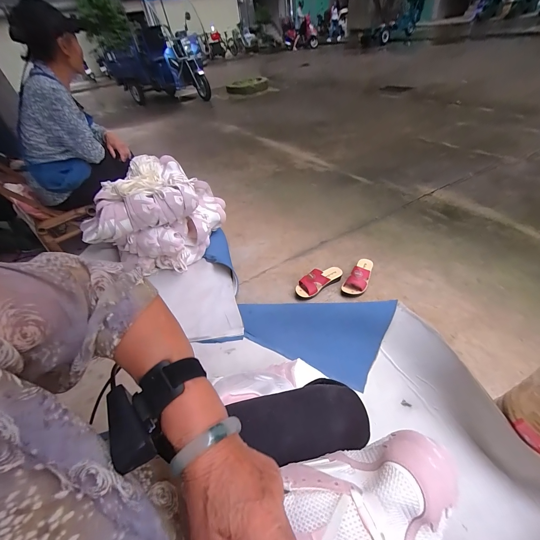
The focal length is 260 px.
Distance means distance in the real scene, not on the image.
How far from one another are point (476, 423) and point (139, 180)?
1324 mm

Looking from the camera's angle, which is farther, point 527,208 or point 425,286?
point 527,208

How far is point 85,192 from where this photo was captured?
3.818 ft

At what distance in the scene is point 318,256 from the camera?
1.23 metres

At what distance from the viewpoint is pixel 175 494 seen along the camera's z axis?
0.882 ft

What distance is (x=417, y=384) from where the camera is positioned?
0.75 meters

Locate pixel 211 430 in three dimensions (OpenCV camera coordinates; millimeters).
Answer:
(-49, 135, 218)

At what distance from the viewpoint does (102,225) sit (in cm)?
97.4

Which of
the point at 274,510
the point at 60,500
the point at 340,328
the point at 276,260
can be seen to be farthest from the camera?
the point at 276,260

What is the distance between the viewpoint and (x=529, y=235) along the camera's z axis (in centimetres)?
125.7

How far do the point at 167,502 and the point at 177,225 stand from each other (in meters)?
1.01

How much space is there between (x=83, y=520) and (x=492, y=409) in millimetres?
840

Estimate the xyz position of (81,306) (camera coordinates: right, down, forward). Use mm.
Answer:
(-165, 32, 228)

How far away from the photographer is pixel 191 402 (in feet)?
0.74

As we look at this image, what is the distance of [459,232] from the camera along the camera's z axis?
1.33 meters

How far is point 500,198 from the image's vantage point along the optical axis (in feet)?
5.13

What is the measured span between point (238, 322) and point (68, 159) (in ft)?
3.27

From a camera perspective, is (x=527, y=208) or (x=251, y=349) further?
(x=527, y=208)

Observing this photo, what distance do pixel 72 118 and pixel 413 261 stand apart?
59.70 inches

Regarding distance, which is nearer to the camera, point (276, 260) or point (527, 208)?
point (276, 260)

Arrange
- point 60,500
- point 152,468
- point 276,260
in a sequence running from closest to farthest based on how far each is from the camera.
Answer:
point 60,500 → point 152,468 → point 276,260

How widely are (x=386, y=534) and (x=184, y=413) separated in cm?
22.5

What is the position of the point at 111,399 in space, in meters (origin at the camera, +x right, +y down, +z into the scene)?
(-0.154, 0.126, 0.253)
